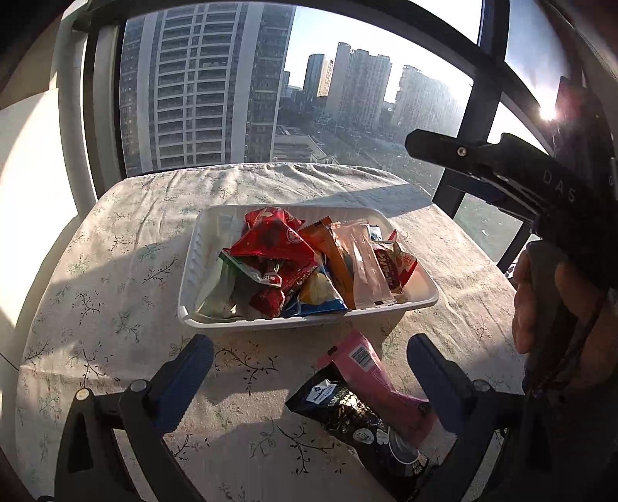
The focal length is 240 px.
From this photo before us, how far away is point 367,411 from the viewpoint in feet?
0.478

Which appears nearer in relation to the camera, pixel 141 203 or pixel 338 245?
pixel 338 245

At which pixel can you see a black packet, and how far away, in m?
(348,409), 0.143 m

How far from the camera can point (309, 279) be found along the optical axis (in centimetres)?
22.8

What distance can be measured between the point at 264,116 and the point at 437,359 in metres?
0.634

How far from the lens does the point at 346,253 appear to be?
25.1 cm

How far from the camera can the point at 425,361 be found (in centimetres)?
8.7

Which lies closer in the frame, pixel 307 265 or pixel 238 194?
pixel 307 265

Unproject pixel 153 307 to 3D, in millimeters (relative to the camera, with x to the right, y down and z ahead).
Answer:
(-162, 41, 205)

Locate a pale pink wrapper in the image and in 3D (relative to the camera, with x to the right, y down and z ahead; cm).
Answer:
(367, 267), at (6.1, -0.1, 24.6)

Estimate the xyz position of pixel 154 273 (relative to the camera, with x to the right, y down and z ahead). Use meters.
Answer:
(-0.183, 0.006, 0.237)

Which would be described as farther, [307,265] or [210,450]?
[307,265]

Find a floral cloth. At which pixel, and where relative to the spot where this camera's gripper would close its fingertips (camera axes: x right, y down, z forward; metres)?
(116,270), offset (-0.243, -0.031, 0.096)

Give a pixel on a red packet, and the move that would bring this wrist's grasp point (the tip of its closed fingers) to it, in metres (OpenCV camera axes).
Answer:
[278,247], offset (-0.029, -0.053, 0.089)

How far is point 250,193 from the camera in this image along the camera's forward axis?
0.411 meters

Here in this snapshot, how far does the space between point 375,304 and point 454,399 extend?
171mm

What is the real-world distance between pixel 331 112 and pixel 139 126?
517 millimetres

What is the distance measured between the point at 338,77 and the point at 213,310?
2.068ft

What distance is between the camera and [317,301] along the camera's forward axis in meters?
0.214

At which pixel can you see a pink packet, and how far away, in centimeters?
[371, 371], 17.6 centimeters

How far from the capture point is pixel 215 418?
146 mm

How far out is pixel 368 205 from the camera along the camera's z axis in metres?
0.446
